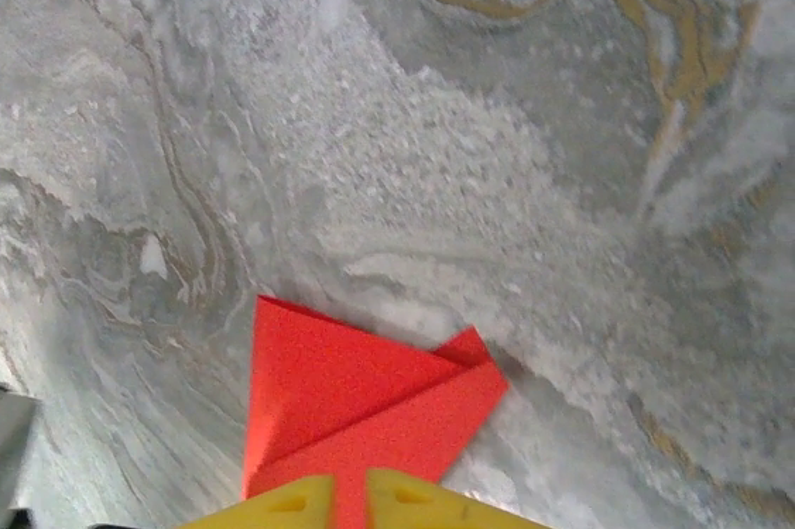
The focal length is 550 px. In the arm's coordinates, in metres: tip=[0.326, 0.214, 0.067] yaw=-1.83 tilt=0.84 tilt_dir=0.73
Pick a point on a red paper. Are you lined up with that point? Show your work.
Red paper: pixel (348, 401)
Where the gripper would land if lowered vertically: (497, 432)
Gap right in the picture ≈ -0.045 m
Gap up in the picture ≈ 0.002 m
Picture right, in the arm's axes = (cos(yaw), sin(yaw)) = (cos(-1.83), sin(-1.83)) = (-0.256, -0.967)
Picture up, in the arm's axes = (-sin(yaw), cos(yaw)) = (0.967, -0.256)
Move = gap right × picture right + gap up × picture up = -0.045 × (-0.256, -0.967) + 0.002 × (0.967, -0.256) = (0.013, 0.043) m
New position = tip + move = (0.326, 0.214) + (0.013, 0.043) = (0.339, 0.257) m
Length of the move = √(0.013² + 0.043²) = 0.045 m
Lined up (within 0.02 m)? 0.045 ≥ 0.02, so no
